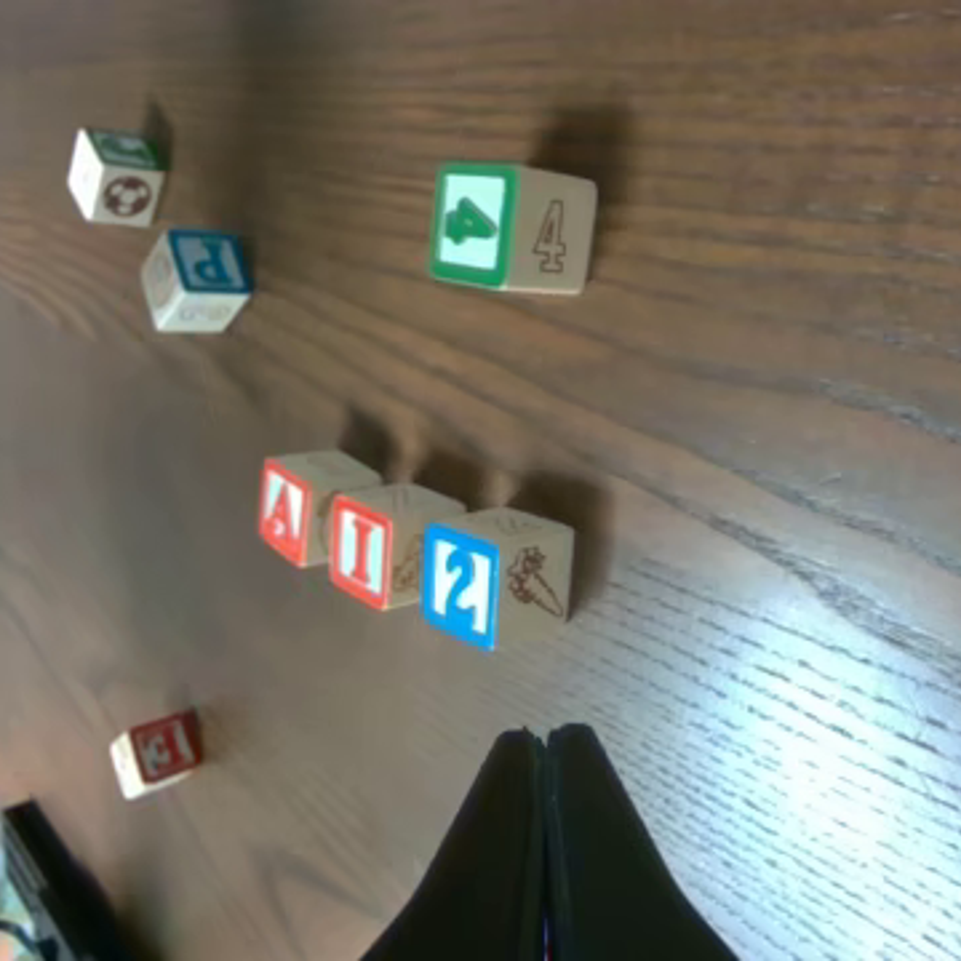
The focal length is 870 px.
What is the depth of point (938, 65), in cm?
16.5
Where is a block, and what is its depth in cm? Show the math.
Position in the image: (516, 212)
Edge pixels: (436, 218), (592, 238)
Apparent size = √((592 − 436)² + (238 − 218)²) = 157 px
Real size ≈ 4.0 cm
Depth = focal length × real size ÷ apparent size = 870 × 4.0 ÷ 157 = 22.2 cm
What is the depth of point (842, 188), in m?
0.181
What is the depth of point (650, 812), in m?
0.237
